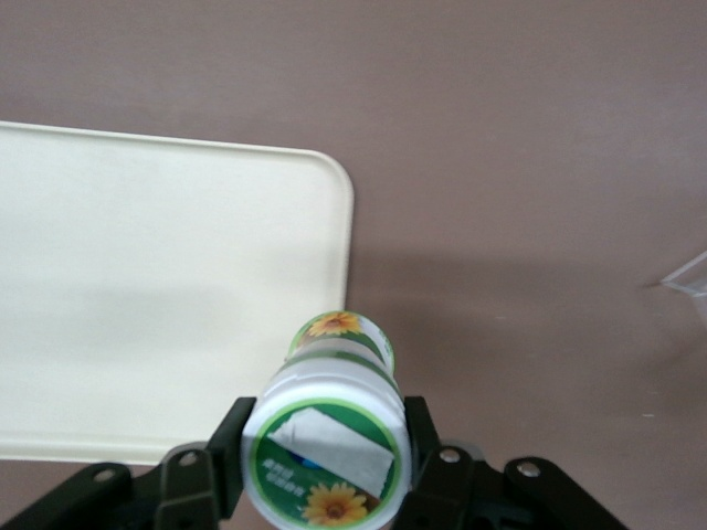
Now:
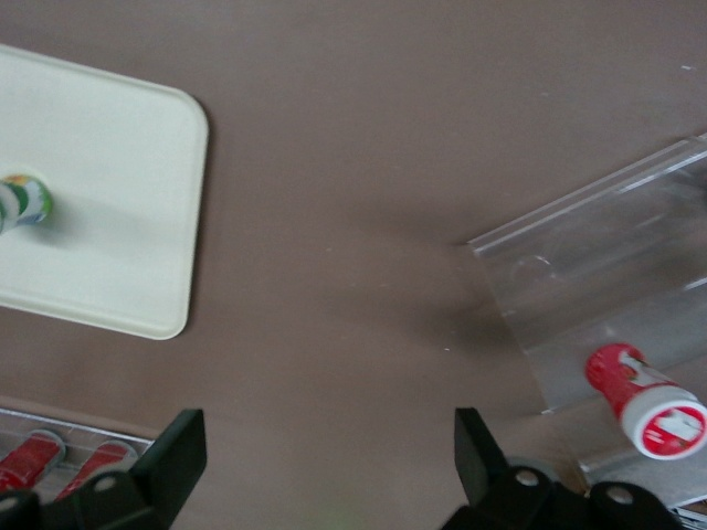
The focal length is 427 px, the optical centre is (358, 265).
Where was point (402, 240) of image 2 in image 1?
[588, 291]
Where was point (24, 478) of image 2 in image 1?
out of view
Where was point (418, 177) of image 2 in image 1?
[600, 214]
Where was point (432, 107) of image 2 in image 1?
[611, 131]
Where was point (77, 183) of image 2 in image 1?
[181, 288]
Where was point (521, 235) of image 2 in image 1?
out of view
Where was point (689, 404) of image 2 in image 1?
out of view
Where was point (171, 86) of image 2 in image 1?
[299, 150]
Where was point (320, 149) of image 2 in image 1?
[485, 199]
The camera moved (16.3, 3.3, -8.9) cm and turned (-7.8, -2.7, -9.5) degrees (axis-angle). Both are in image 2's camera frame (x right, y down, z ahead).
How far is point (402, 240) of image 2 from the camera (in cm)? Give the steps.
Match in image 1: (588, 291)
Lens distortion: small
Corrected for the turn = (588, 291) rotated by (7.8, 2.7, 9.5) degrees = (610, 273)
Shift in x = 610 − 402 = 208 px
Pixels from centre = 610 − 358 = 252 px
Depth = (focal length × move right − pixels from centre × move ahead) ÷ shift = (427 × 16.3 − 252 × (-8.9)) ÷ 208 = (6960.1 − (-2242.8)) ÷ 208 = 9202.9 ÷ 208 = 44.2 cm
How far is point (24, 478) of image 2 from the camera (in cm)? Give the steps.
Match in image 1: out of view, so can't triangulate
Estimated depth ≈ 47.4 cm
